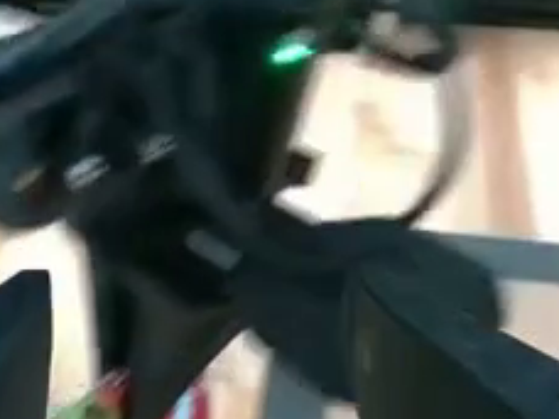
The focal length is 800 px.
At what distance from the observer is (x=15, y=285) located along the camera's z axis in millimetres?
95

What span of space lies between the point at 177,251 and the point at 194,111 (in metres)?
0.044

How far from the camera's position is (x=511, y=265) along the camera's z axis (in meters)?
0.371

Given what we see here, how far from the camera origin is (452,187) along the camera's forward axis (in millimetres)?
409

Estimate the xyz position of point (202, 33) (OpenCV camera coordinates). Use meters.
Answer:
(-0.017, -0.039, 0.172)

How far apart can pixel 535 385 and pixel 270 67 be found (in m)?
0.123

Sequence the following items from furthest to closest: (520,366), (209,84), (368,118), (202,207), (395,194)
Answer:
(368,118)
(395,194)
(202,207)
(209,84)
(520,366)

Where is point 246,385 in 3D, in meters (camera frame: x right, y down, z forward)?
(-0.014, 0.069, 0.317)

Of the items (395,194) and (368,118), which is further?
(368,118)

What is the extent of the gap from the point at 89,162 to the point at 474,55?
1.200 ft

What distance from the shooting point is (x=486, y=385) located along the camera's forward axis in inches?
3.02

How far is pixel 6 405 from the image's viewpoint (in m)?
0.078

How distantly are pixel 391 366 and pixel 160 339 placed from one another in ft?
0.485

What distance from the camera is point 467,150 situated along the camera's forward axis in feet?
1.402

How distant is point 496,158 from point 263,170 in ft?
0.825

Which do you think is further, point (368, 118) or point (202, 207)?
point (368, 118)

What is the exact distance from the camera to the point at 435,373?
0.085 m

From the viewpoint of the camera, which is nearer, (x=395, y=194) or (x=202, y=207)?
(x=202, y=207)

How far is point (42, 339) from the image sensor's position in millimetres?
93

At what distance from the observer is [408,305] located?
97mm

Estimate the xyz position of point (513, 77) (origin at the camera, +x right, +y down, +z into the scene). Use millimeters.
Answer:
(130, -76, 481)

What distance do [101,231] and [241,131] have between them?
4.7cm

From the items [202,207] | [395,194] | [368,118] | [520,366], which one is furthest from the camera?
[368,118]
